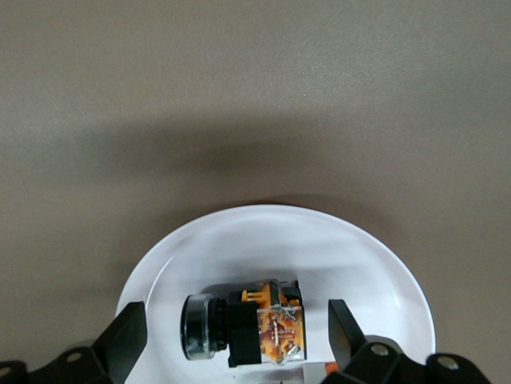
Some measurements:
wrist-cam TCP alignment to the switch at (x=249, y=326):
Right: 7 mm, then down: 9 mm
